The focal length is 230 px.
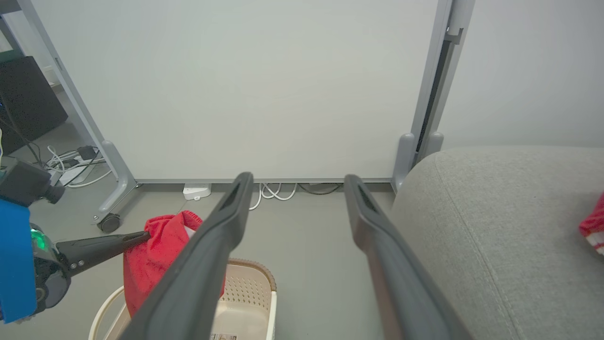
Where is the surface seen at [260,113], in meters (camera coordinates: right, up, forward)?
(-0.112, 0.154, 0.643)

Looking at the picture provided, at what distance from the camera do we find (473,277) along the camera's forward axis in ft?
0.75

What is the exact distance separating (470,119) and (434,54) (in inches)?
8.42

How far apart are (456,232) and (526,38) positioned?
1.720ft

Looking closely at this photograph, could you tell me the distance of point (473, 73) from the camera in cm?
53.5

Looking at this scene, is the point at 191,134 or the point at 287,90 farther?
the point at 191,134

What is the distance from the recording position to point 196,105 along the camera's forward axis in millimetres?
642

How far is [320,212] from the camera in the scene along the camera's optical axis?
75.4cm

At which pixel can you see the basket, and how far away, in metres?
(245, 288), 0.490 metres

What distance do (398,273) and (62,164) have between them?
1.52m

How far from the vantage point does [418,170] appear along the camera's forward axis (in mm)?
410

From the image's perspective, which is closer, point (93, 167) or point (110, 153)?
point (110, 153)

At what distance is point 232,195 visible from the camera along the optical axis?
92 mm

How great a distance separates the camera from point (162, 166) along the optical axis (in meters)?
0.79

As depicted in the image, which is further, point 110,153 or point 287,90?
point 110,153

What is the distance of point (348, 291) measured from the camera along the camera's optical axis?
0.54 m

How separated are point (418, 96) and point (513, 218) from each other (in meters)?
0.42

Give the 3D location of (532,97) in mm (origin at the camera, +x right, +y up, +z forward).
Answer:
(585, 181, 551)

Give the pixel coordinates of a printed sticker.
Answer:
[222, 337]
